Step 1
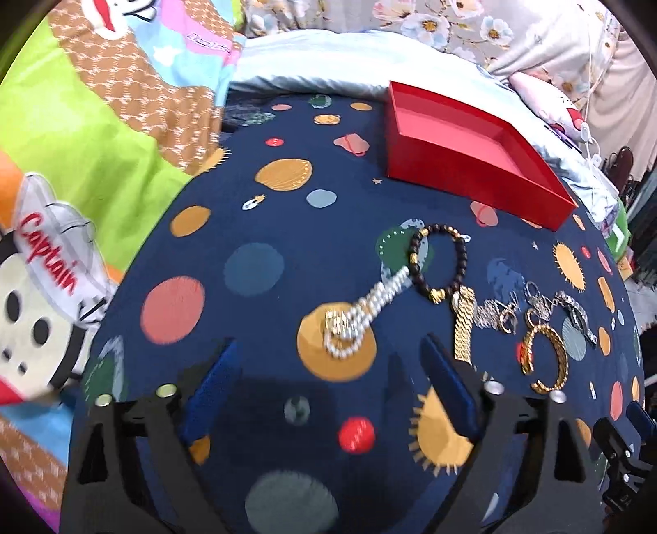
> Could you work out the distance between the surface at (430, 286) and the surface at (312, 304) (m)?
0.083
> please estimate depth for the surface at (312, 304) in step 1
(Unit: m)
0.152
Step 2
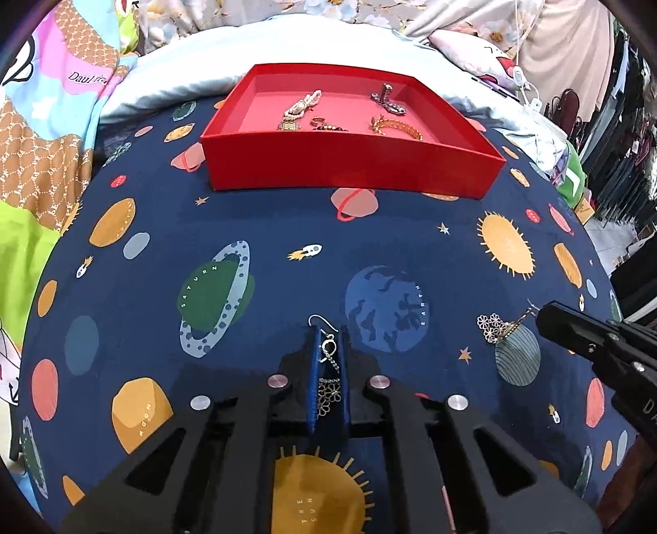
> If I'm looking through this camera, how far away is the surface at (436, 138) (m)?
0.263
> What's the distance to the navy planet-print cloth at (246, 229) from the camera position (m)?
0.159
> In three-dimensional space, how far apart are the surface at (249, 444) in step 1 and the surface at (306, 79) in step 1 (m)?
0.461
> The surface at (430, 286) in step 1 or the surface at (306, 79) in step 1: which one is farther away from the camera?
surface at (306, 79) in step 1
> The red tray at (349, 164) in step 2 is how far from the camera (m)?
0.168
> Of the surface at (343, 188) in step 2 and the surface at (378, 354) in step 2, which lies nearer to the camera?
surface at (378, 354) in step 2
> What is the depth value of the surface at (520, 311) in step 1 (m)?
0.161
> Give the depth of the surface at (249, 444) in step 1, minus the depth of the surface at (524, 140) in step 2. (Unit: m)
-0.300
